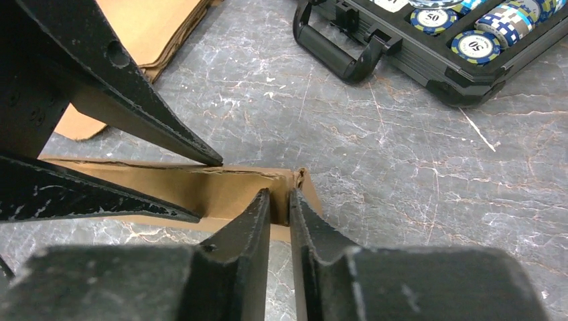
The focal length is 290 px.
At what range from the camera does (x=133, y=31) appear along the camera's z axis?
0.456 metres

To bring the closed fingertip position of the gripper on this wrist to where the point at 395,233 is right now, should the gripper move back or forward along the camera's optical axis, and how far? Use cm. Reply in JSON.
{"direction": "forward", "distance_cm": 10.6}

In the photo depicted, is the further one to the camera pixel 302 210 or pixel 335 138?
pixel 335 138

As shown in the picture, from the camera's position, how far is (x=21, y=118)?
10.9 centimetres

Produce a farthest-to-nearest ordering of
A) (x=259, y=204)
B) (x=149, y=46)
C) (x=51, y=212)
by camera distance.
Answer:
(x=149, y=46) → (x=259, y=204) → (x=51, y=212)

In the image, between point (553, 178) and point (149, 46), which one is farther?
point (149, 46)

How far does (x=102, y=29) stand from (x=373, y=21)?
10.89 inches

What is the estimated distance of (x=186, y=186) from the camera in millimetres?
157

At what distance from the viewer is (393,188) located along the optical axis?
0.274m

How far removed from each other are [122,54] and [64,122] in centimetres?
39.8

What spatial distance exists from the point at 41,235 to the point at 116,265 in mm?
406

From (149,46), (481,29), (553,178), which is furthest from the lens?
(149,46)

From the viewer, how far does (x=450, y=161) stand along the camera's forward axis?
10.77 inches

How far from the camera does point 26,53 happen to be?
9.6cm

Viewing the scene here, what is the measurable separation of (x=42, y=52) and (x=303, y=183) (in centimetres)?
11.9

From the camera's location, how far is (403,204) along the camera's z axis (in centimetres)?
26.5

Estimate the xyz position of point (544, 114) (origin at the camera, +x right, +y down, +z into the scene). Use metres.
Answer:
(0.251, -0.046, 0.275)

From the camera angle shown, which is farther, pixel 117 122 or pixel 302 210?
pixel 117 122

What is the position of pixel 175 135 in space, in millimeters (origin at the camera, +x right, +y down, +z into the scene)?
(-49, -12, 132)

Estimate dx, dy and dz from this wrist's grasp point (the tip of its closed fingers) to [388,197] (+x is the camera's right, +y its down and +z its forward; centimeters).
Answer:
(10.0, 1.7, 12.1)

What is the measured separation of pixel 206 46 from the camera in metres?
0.424

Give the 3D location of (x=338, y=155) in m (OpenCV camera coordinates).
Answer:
(0.058, -0.006, 0.301)

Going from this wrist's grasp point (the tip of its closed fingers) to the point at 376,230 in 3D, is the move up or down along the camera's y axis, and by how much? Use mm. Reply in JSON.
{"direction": "down", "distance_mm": 45}

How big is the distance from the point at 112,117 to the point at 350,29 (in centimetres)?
28.7

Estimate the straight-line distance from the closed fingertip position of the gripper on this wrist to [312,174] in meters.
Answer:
0.151

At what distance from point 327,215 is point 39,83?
0.229 meters

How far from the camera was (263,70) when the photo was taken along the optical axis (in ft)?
1.238
